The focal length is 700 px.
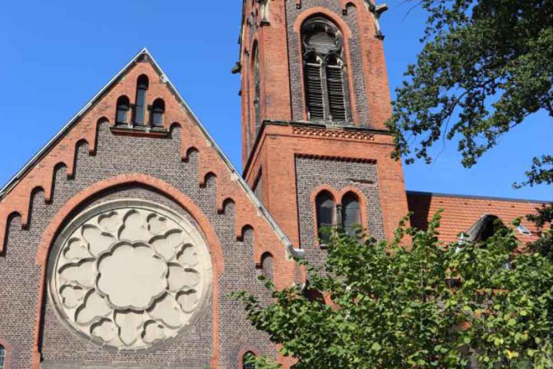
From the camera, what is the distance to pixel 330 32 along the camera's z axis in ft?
84.3

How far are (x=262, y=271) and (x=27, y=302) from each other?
567cm

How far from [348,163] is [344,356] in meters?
11.0

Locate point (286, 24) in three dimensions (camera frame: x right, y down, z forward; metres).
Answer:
(0.34, -5.70, 25.02)

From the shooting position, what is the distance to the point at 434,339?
490 inches

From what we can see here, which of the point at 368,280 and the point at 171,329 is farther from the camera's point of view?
the point at 171,329

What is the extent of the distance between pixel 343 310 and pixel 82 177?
833cm

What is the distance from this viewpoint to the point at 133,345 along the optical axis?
16.5 meters

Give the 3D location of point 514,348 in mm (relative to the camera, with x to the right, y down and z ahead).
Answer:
(4063, 2810, 12008)

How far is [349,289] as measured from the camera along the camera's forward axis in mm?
13547

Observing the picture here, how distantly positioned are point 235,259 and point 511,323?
7982mm

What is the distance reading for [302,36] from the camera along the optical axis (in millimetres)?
25203

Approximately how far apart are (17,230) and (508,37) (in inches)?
517

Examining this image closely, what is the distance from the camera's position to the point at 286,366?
676 inches

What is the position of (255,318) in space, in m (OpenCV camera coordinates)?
(-0.43, 2.69, 14.12)

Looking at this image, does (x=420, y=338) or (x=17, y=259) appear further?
(x=17, y=259)

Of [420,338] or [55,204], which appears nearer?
[420,338]

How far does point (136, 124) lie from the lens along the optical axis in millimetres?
19359

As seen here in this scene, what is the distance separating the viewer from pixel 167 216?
719 inches

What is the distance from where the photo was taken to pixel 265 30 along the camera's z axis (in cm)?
2456

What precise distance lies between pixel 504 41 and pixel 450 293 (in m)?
7.96
